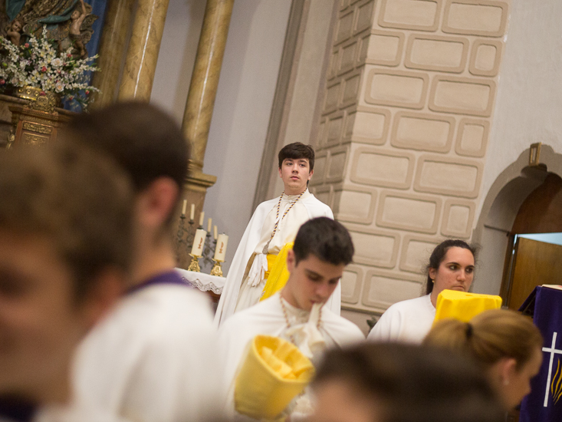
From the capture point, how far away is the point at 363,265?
24.3 feet

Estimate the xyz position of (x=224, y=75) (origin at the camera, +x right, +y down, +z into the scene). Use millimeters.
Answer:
(-759, -1814, 9173)

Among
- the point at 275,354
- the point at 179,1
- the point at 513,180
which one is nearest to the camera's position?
the point at 275,354

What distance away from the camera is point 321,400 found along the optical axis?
2.95ft

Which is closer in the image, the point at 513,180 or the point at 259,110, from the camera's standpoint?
the point at 513,180

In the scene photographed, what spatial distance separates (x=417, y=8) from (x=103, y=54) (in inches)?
154

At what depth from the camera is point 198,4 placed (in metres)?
9.19

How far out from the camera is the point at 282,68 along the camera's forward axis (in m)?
9.17

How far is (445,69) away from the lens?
7.49 meters

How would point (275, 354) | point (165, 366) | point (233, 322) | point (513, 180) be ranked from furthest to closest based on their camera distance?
point (513, 180) > point (233, 322) > point (275, 354) > point (165, 366)

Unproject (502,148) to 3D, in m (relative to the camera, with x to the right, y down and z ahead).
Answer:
(2.37, -0.67, 7.25)

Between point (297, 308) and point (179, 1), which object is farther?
point (179, 1)

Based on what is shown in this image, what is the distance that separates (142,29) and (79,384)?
24.7 ft

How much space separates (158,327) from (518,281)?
21.6 ft

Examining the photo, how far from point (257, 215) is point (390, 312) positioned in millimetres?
1762

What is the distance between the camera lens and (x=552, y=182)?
6.72 meters

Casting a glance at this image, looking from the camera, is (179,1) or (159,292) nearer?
(159,292)

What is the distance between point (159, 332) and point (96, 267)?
14.7 inches

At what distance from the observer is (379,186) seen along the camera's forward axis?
752cm

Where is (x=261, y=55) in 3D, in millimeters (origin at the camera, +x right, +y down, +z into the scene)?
(-258, -2103, 9257)

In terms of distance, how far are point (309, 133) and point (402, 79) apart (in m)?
1.71

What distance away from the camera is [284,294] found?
2.44 m

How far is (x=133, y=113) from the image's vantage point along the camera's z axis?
1.27m
